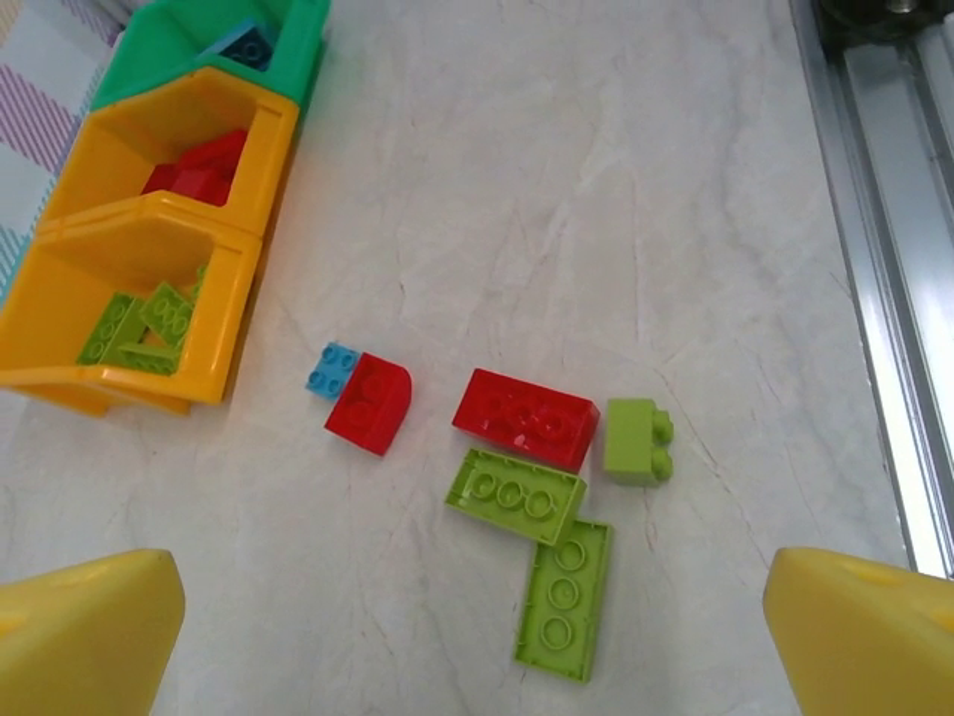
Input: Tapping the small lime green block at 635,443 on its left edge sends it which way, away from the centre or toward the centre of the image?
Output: Away from the centre
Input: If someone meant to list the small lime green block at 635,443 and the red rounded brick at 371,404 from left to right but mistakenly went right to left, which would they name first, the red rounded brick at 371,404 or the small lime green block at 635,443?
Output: The small lime green block
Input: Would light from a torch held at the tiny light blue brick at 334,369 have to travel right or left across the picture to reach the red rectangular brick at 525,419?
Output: Right
